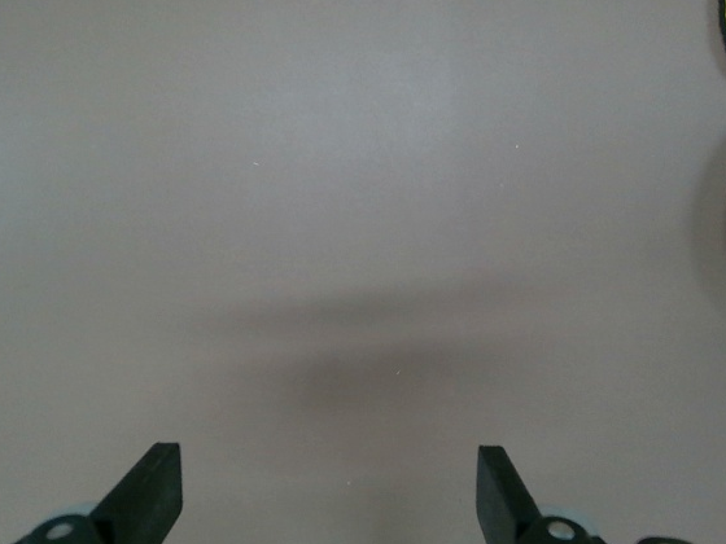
[request] Between point <336, 140> and point <380, 290>, what's the distance?
[A] 11 inches [B] 7 inches
[reply] B
[request] How far from the camera would you say point <336, 140> is?
[A] 31 inches [B] 44 inches [C] 65 inches [D] 21 inches
[reply] D
[request] Estimate how far from the lens point <342, 385> is.
[A] 79 inches [B] 23 inches [C] 42 inches [D] 146 inches
[reply] B
[request] Can you tell how far point <131, 229> is from the camera?
[A] 22 inches [B] 14 inches
[reply] A
[request] I want to know how far point <14, 347> is from the camera.
[A] 3 inches [B] 5 inches [C] 23 inches [D] 11 inches
[reply] C
[request] Give me the depth of point <380, 290>.
[A] 36 inches [B] 22 inches
[reply] B
[request] Estimate how far from the lens point <270, 521> is.
[A] 34 inches [B] 24 inches [C] 17 inches
[reply] B
